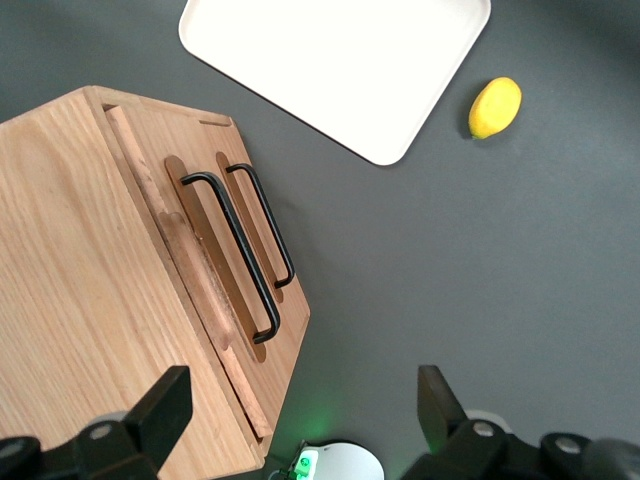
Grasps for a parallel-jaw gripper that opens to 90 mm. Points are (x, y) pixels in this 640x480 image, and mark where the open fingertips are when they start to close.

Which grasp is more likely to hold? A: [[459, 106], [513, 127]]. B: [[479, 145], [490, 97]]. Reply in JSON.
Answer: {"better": "A", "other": "finger_hits_object"}

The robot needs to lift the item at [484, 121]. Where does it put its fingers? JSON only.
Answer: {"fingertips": [[465, 98], [513, 121]]}

